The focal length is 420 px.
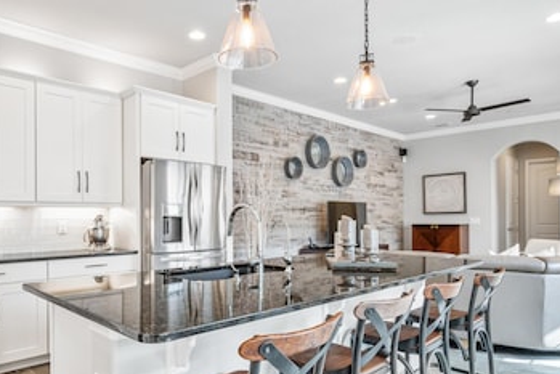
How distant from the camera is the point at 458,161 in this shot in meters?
8.32

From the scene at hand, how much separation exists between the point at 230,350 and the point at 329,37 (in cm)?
329

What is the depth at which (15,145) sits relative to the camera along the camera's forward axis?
325 centimetres

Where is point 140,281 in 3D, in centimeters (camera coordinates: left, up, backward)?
(66, -45, -188)

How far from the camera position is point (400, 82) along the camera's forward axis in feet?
18.3

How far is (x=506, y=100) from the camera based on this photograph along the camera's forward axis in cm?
664

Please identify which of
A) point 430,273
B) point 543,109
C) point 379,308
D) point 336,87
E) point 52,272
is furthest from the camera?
point 543,109

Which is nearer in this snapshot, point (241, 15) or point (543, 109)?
point (241, 15)

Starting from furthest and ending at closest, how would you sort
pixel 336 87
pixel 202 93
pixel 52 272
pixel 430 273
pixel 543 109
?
pixel 543 109, pixel 336 87, pixel 202 93, pixel 52 272, pixel 430 273

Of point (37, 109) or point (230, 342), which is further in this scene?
point (37, 109)

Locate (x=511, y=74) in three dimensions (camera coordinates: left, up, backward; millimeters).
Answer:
(-2623, 1276, -5466)

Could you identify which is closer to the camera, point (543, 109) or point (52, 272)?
point (52, 272)

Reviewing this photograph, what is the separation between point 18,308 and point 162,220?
139 centimetres

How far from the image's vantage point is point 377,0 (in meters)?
3.50

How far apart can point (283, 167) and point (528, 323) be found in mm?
3301

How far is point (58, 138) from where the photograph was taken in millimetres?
3524

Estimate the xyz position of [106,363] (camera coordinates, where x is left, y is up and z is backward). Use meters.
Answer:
(0.57, -0.58, -1.29)

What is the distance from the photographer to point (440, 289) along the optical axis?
6.55 feet

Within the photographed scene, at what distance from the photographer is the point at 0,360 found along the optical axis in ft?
9.52

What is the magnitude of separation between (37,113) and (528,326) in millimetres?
4585

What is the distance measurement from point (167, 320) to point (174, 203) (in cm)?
281

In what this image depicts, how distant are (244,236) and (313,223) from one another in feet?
4.96

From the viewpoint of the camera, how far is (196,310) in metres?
1.35
